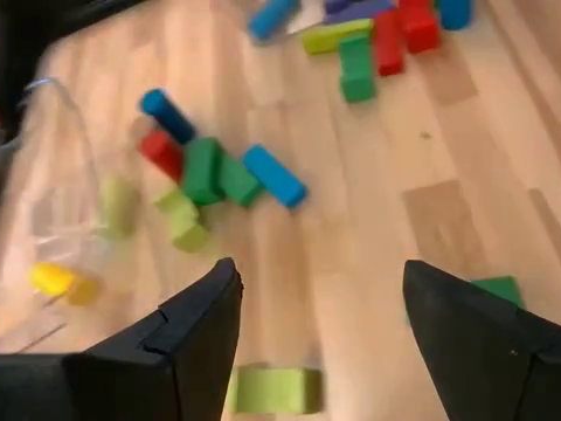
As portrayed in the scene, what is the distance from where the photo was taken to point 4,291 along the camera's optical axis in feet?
1.41

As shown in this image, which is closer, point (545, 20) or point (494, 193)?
point (494, 193)

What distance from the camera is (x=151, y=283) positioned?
0.37 m

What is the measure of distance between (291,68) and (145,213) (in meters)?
0.23

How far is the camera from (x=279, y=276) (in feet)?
1.06

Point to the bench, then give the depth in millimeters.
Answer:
(471, 176), 303 millimeters

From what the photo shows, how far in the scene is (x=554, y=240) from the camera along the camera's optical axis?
0.860 ft

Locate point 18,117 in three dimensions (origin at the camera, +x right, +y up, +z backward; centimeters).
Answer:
(-14.6, 5.2, -21.2)

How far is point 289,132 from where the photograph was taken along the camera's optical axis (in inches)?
15.22

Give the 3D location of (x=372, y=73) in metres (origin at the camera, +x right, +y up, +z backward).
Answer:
(0.087, 0.130, -0.359)

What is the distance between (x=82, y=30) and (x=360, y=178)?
0.56m

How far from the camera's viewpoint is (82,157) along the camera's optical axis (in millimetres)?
484

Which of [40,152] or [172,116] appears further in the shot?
[40,152]

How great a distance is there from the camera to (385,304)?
0.28 m

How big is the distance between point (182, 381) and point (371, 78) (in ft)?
1.13

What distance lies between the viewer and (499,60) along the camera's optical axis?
339mm

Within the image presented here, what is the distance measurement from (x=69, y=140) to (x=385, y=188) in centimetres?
42.0

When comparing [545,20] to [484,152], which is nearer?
[484,152]
